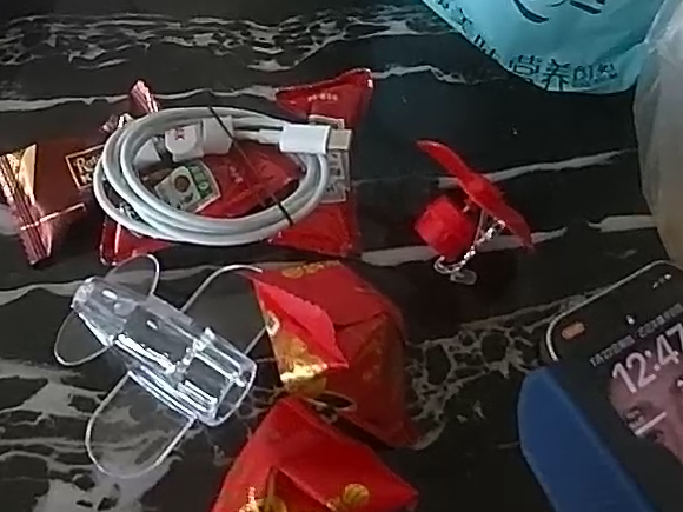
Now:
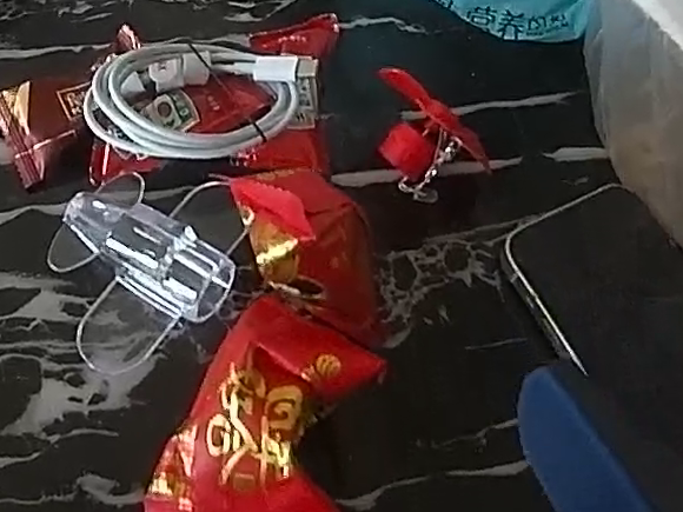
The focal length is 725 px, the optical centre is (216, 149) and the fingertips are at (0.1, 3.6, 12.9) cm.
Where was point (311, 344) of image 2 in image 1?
[338, 470]
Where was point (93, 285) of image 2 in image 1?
[104, 379]
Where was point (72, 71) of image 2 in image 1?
[82, 129]
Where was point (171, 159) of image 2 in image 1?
[188, 243]
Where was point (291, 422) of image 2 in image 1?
out of view
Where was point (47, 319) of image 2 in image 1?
[54, 414]
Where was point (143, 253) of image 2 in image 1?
[156, 352]
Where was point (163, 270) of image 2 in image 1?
[179, 373]
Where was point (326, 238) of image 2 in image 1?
[358, 356]
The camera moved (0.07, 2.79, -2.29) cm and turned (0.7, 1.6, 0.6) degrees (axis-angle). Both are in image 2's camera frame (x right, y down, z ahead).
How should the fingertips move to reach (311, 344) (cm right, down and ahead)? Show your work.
Match in image 1: (338, 470)
Lens distortion: too large to triangulate
Depth ≈ 18.6 cm
Right of the camera ≈ 2.5 cm
Down from the camera ≈ 5.2 cm
From the fingertips = (right, down, depth) - fingertips = (2.5, 5.2, 18.6) - (0.1, 3.6, 12.9) = (2.4, 1.6, 5.7) cm
Between the fingers? no
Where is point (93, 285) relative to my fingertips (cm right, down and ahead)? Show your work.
Match in image 1: (104, 379)
Lens distortion: small
With the camera's turn undone = (104, 379) rotated by (-0.7, -1.6, -0.6) degrees = (85, 391)
Shift in y = 391 - 285 = 106 px
Pixels from centre = 391 - 149 = 242 px
Depth = (focal length × move down - pixels from centre × move ahead) / shift = (725 × 2.79 - 242 × (-2.29)) / 106 = (2022.75 - (-554.18)) / 106 = 2576.93 / 106 = 24.3 cm
Right of the camera = (x - centre x) × depth / focal length = (93 - 216) × 24.3 / 725 = -4.1 cm
Down from the camera = (y - centre y) × depth / focal length = (285 - 149) × 24.3 / 725 = 4.6 cm
From the fingertips = (right, down, depth) - fingertips = (-4.1, 4.6, 24.3) - (0.1, 3.6, 12.9) = (-4.2, 1.0, 11.4) cm
Between the fingers? no
